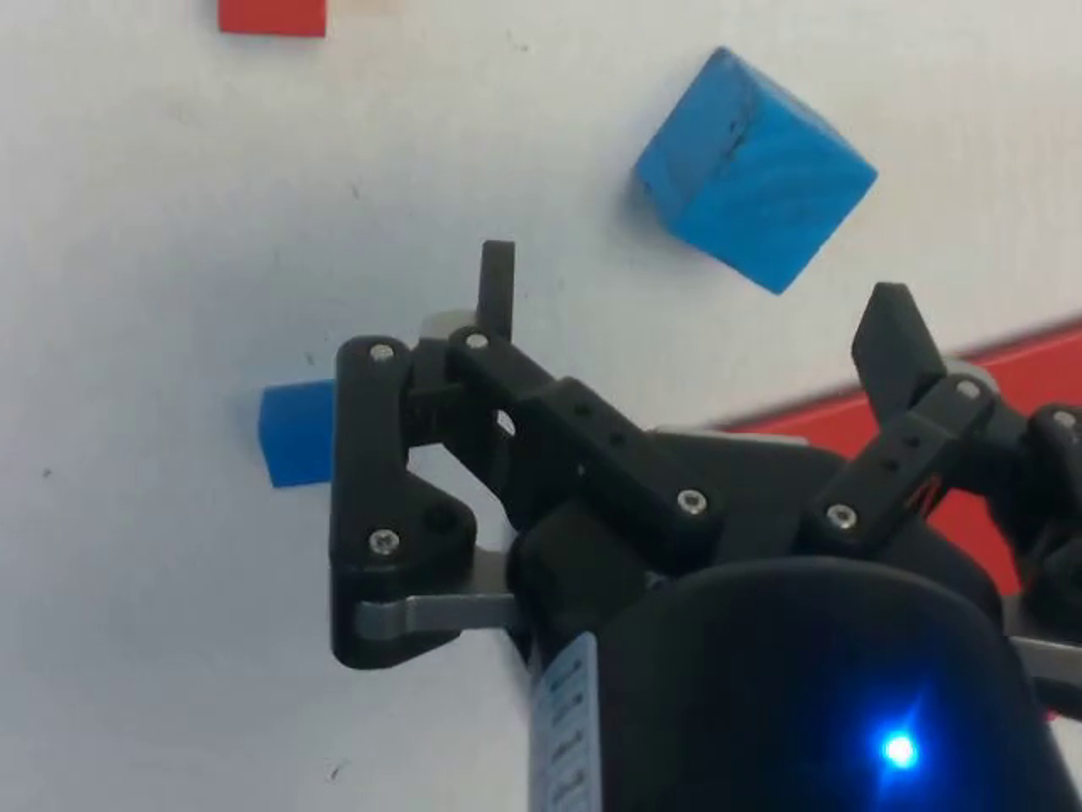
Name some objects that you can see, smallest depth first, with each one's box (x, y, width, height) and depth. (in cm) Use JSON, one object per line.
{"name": "blue wooden cube", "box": [636, 49, 241, 244], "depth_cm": 31.3}
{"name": "blue wooden cube", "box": [259, 381, 76, 106], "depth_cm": 37.7}
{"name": "red flat board", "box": [730, 323, 352, 271], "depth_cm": 43.7}

